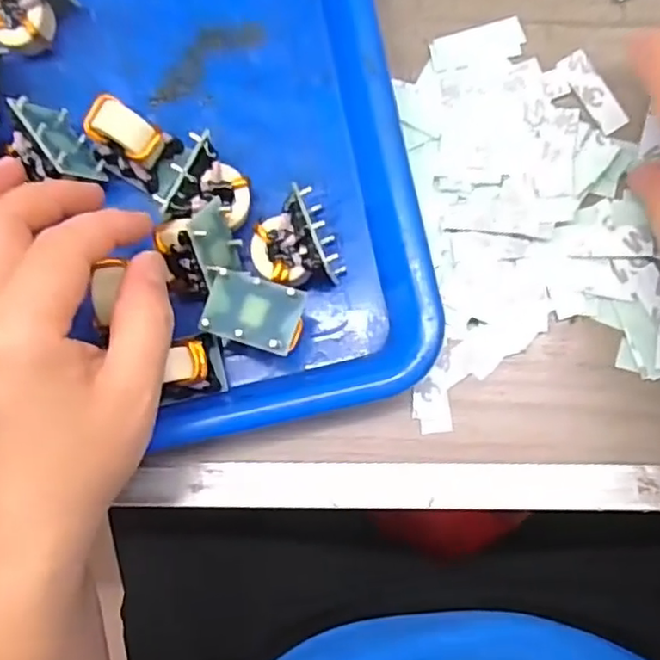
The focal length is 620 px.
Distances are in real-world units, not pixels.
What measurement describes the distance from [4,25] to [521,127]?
227mm

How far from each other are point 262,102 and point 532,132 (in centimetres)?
11.9

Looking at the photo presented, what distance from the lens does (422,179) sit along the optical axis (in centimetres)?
27.8

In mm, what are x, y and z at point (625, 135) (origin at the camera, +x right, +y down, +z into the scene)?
(128, -82, 284)

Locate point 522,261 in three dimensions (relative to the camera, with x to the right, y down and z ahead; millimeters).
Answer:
(83, -28, 275)

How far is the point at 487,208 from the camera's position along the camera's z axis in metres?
0.275

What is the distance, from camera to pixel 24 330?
0.191 metres

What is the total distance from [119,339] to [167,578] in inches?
8.63

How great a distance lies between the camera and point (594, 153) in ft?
0.918

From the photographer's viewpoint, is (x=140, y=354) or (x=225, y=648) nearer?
(x=140, y=354)

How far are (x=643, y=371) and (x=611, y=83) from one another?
4.97 inches

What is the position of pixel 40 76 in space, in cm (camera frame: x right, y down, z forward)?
(-13.0, -11.2, 29.6)

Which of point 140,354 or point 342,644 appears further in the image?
point 342,644

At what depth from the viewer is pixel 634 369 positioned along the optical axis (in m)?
0.267

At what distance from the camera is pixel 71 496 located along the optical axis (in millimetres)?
200

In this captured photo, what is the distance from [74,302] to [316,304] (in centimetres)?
10.5

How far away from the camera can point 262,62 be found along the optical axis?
29.9 cm

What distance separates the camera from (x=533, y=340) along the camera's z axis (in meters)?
0.270

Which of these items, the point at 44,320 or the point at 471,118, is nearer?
the point at 44,320

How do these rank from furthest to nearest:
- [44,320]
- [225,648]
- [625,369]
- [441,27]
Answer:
[225,648]
[441,27]
[625,369]
[44,320]

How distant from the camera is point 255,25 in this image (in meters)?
0.301

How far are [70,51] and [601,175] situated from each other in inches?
9.52

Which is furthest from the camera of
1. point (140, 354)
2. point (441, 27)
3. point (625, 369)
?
point (441, 27)
